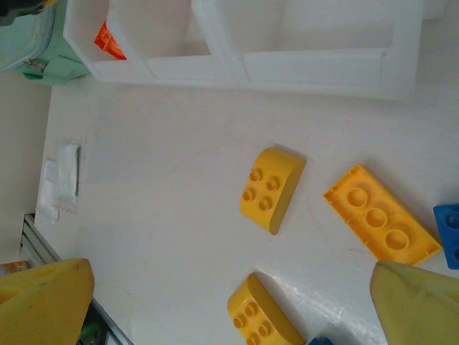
Operator: which way from the blue brick seen at [447, 213] is the gripper in the image, left or right?
Robot: Left
Operator: Looking at this image, would you say the gripper sits to the right of the yellow brick seen at [276, 172]?
Robot: No
Operator: From where the camera sits, is the yellow brick seen at [276, 172] farther or closer than the blue brick seen at [447, 213]?
Robot: Farther
